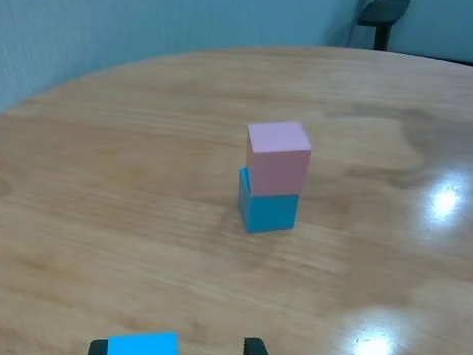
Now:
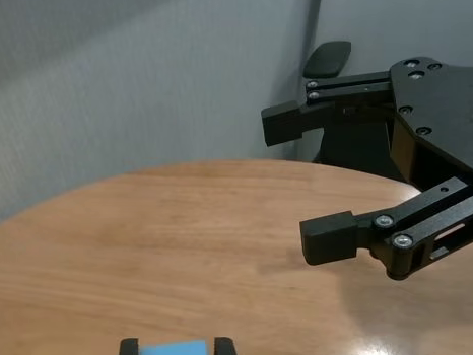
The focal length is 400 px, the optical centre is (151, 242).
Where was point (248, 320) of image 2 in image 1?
[315, 143]
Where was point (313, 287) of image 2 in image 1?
[376, 126]
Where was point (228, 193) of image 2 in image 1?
[296, 66]
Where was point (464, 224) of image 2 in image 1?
out of view
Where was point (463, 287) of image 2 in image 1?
out of view
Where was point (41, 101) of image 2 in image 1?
out of view
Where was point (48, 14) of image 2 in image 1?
out of view
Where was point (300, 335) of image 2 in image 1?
[364, 154]
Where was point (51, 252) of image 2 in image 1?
[127, 97]
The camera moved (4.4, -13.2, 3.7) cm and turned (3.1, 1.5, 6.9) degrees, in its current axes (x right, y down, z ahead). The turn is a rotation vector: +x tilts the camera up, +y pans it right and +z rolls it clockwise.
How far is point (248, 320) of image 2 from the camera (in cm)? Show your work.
Match in image 1: (315, 143)
Lens distortion: small
Without the rotation = (315, 143) rotated by (-3.1, -1.5, -6.9) degrees = (289, 149)
Parallax in y = 149 - 320 = -171 px
Pixels from centre = 149 - 242 = -93 px
Depth = (focal length · move down - pixels from centre · move ahead) / parallax = (400 · (-13.2) - (-93) · 3.7) / (-171) = (-5280 - (-344.1)) / (-171) = -4935.9 / (-171) = 28.9 cm
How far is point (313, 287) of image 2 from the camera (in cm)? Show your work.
Match in image 1: (376, 126)
Lens distortion: small
Without the rotation = (376, 126) rotated by (-3.1, -1.5, -6.9) degrees = (345, 126)
Parallax in y = 126 - 287 = -161 px
Pixels from centre = 126 - 242 = -116 px
Depth = (focal length · move down - pixels from centre · move ahead) / parallax = (400 · (-13.2) - (-116) · 3.7) / (-161) = (-5280 - (-429.2)) / (-161) = -4850.8 / (-161) = 30.1 cm
